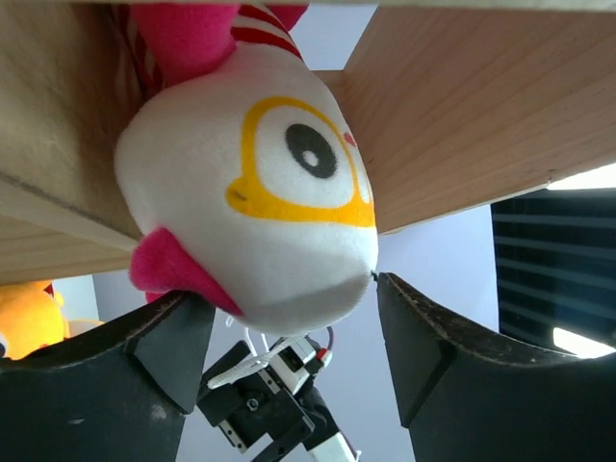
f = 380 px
Someone meant to say 'the right one' of the white-headed stuffed toy @ (243,178) and the yellow toy @ (33,321), as the camera sees them, but said 'the left one' by mistake. Which did they intend, the white-headed stuffed toy @ (243,178) or the yellow toy @ (33,321)? the white-headed stuffed toy
If you cut out the white-headed stuffed toy @ (243,178) and the yellow toy @ (33,321) and pasted them in a row keeping their left-to-right order, which would be leftmost, the yellow toy @ (33,321) or the white-headed stuffed toy @ (243,178)? the yellow toy
If you index the photo as a matrix with rows counted from the top, does the yellow toy @ (33,321) sit in a later row than the white-headed stuffed toy @ (243,178)? yes
Does the yellow toy @ (33,321) fail to be farther from the lens than the white-headed stuffed toy @ (243,178)? no
